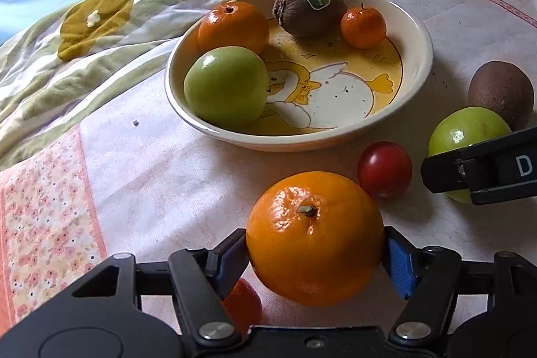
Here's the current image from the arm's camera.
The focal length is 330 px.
direction to move the cream bowl at x=408, y=35 to reach the green apple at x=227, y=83, left or right: left
Which way the kiwi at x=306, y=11 moves to reach the cream bowl at x=408, y=35, left or right in the image: right.
If the robot picked up the green apple, it would carry it to the tomato at x=386, y=164 by moving it to the right in the frame.
In image terms, the vertical direction the cream bowl at x=408, y=35 must move to reach the tomato at x=386, y=164 is down.
The answer for where the kiwi is vertically in the image relative to the green apple is up.
